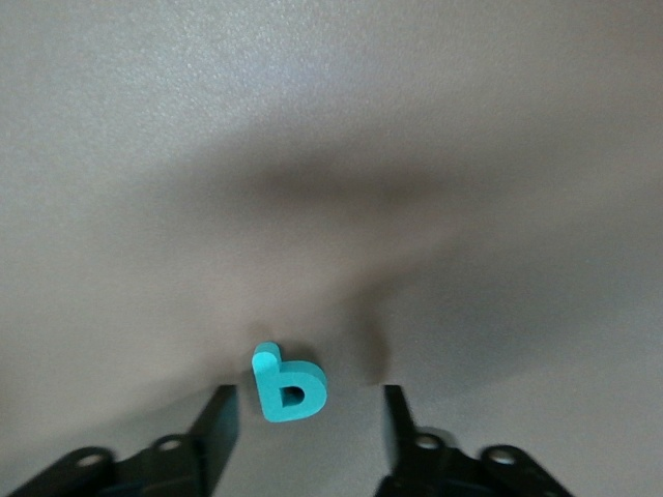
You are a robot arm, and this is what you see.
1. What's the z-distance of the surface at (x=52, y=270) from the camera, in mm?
around 136 millimetres
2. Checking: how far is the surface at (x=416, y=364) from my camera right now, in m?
around 0.156 metres
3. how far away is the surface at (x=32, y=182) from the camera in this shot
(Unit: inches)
around 5.0 inches
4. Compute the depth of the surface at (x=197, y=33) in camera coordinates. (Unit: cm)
around 11.7 centimetres
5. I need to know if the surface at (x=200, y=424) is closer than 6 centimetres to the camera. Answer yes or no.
no
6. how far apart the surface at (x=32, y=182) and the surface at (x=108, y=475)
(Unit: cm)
around 9.2 centimetres
